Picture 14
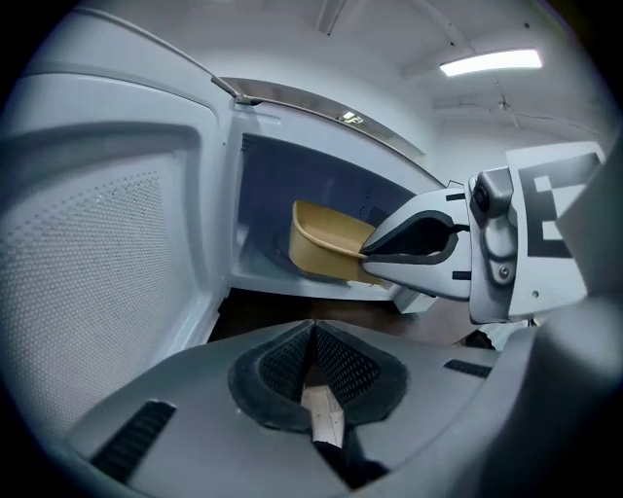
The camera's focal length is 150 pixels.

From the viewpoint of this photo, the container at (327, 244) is 0.142 m away.
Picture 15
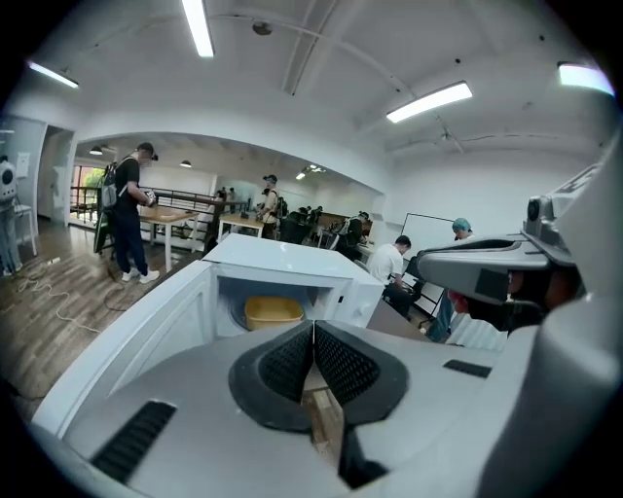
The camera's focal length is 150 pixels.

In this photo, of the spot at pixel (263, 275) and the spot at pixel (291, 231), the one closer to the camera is the spot at pixel (263, 275).
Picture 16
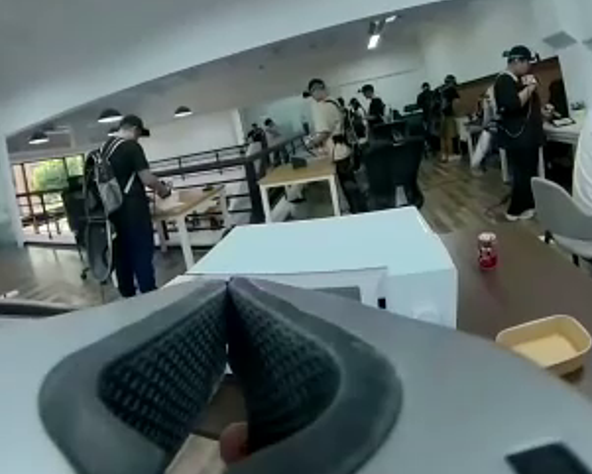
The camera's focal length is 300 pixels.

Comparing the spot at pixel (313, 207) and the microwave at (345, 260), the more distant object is the spot at pixel (313, 207).
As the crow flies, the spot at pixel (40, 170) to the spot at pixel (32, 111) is 1.304 m.
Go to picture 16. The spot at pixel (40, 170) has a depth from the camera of 4.094 m.
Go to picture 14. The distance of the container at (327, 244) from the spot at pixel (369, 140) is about 0.111 m.
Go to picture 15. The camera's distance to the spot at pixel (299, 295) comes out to 0.557 m.
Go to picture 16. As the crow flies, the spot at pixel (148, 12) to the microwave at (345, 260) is 3.679 m.
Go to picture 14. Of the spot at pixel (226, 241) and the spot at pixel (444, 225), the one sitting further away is the spot at pixel (226, 241).
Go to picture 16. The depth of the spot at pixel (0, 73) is 2.955 m.
